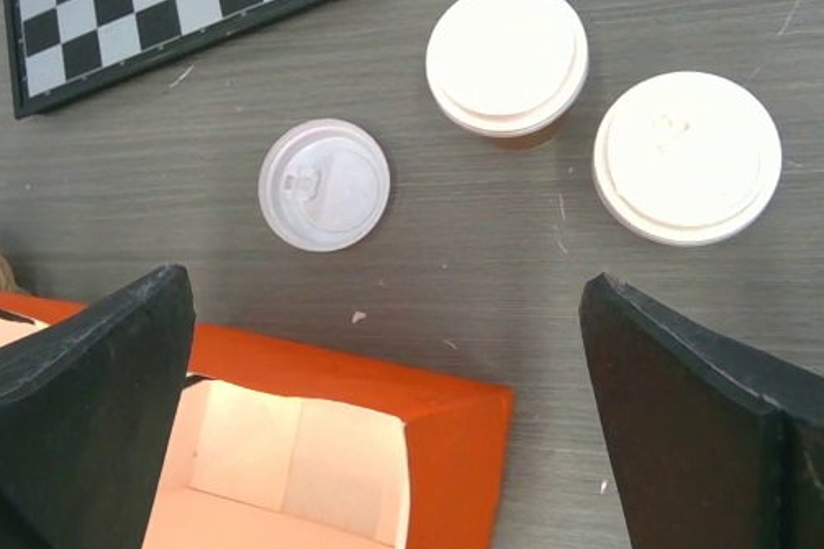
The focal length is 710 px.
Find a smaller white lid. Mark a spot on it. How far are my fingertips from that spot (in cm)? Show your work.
Where the fingertips would meet: at (384, 288), depth ≈ 14.9 cm
Smaller white lid: at (507, 46), depth ≈ 38.6 cm
Forward = object depth − fingertip depth = 38.6 − 14.9 = 23.7 cm
Right of the fingertips ≈ 6.2 cm
Down from the fingertips ≈ -10.3 cm
Total distance = √(forward² + right² + down²) = √(23.7² + 6.2² + (-10.3)²) = 26.6 cm
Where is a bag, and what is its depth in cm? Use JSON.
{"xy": [333, 471], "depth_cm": 46.4}
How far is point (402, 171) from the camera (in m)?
0.495
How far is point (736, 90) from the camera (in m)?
0.351
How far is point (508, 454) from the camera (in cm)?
43.7
